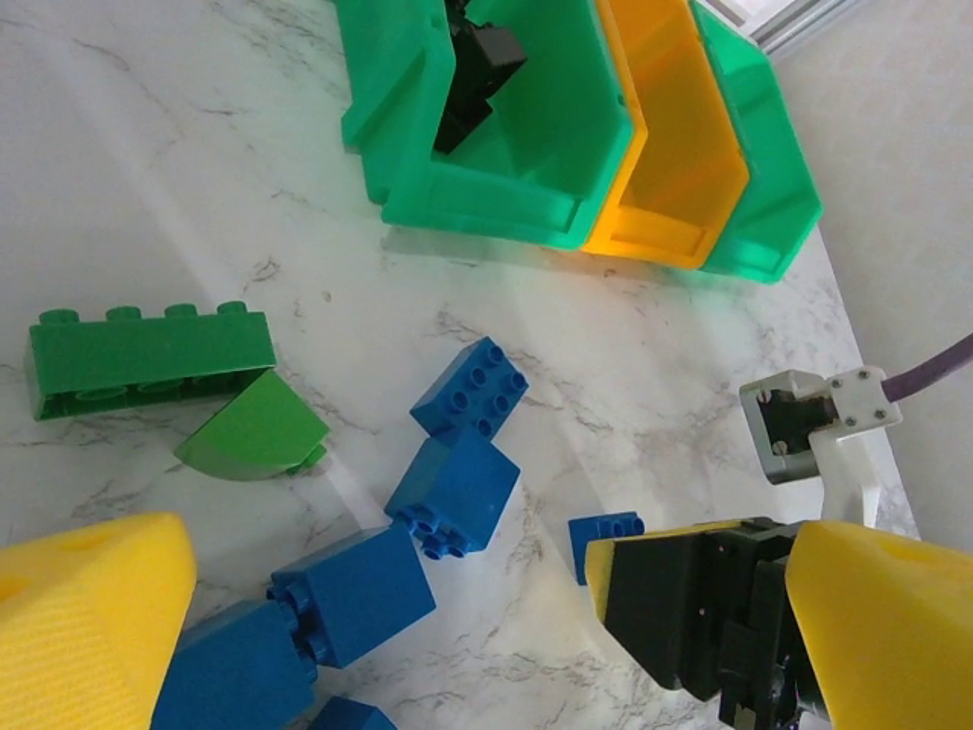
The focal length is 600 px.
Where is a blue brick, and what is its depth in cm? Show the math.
Position in the image: (478, 391)
Endpoints: (444, 373), (502, 424)
Apparent size = sqrt((502 - 444)^2 + (424 - 373)^2) = 77 px
Real size ≈ 3.5 cm
Depth = focal length * real size / apparent size = 600 * 3.5 / 77 = 27.3 cm
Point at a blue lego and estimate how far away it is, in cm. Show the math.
Position in the image: (356, 592)
Endpoints: (300, 623), (419, 566)
Apparent size = sqrt((419 - 300)^2 + (623 - 566)^2) = 132 px
Real size ≈ 4.2 cm
Depth = focal length * real size / apparent size = 600 * 4.2 / 132 = 19.1 cm
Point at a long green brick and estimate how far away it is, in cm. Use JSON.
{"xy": [126, 361], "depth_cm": 16.6}
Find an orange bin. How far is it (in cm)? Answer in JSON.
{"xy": [680, 181], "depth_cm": 39.9}
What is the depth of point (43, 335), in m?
0.156
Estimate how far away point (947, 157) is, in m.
0.633
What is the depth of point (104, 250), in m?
0.200
